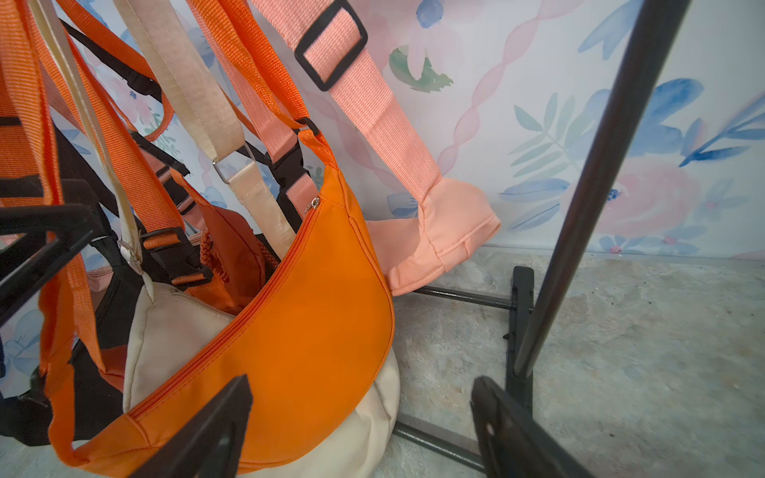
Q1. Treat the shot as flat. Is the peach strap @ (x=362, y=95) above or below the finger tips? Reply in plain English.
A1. In the shot, the peach strap @ (x=362, y=95) is above the finger tips.

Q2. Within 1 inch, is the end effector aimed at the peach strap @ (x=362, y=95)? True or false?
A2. False.

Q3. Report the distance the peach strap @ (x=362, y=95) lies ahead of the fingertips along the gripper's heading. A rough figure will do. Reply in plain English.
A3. Along the gripper's pointing direction, the peach strap @ (x=362, y=95) lies ahead of the fingertips by 6 inches.

